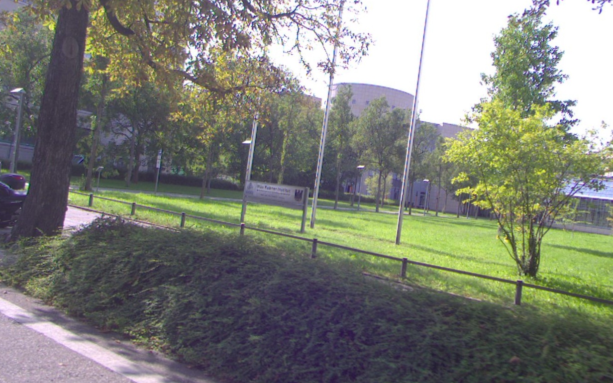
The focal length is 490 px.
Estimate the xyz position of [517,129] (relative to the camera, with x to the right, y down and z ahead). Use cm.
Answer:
(511, -145, 1149)

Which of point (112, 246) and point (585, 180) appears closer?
point (112, 246)

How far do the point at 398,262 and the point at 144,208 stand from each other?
347 inches

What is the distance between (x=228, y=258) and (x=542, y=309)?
5.21m

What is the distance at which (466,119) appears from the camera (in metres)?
11.2

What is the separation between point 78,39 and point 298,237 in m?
6.96

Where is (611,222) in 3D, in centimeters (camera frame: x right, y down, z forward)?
(2939, 283, 4506)

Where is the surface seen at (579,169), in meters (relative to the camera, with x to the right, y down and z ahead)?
(5.79, -0.46, 9.98)

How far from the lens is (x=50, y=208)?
8329 mm

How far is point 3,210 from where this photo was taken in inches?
366

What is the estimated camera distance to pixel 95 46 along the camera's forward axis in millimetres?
11049

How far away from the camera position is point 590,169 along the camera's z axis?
9.53m

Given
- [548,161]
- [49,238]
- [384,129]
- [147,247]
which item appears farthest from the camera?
[384,129]

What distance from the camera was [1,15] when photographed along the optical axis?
42.3ft

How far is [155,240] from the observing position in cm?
628

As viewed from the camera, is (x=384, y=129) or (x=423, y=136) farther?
(x=423, y=136)

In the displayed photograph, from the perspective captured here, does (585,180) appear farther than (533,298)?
Yes

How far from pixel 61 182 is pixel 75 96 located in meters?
1.39

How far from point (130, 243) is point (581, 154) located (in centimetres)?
871

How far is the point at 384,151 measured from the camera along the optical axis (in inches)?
1562

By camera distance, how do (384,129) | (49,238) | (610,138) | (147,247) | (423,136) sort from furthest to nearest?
(423,136) > (384,129) > (610,138) > (49,238) > (147,247)

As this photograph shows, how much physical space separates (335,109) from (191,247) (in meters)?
29.6

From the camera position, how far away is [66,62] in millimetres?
8313
